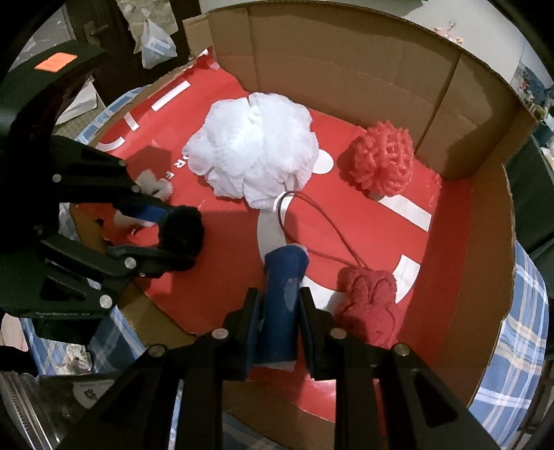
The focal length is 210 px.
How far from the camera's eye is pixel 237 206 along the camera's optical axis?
163mm

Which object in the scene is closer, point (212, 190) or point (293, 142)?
point (293, 142)

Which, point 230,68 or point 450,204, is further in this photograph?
point 230,68

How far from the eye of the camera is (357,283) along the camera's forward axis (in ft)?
0.389

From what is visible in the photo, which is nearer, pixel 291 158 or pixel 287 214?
pixel 291 158

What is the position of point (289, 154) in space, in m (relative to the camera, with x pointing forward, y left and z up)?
(0.121, -0.007, 0.052)

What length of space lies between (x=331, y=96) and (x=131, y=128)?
22.8cm

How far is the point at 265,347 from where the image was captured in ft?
0.319

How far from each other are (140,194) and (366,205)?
175mm

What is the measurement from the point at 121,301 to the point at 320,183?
17.4cm

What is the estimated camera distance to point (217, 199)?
167 mm

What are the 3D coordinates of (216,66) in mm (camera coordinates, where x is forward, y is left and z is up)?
(209, 83, 238)

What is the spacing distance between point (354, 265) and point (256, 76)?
9.78 inches

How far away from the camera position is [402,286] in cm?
13.6

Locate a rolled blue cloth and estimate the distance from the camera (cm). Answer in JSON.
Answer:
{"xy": [282, 298], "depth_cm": 10.9}

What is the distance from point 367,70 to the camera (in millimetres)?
135

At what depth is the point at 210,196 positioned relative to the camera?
16.9cm

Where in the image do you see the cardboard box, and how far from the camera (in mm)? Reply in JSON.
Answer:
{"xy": [346, 69], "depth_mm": 147}

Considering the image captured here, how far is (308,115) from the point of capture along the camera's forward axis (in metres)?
0.129
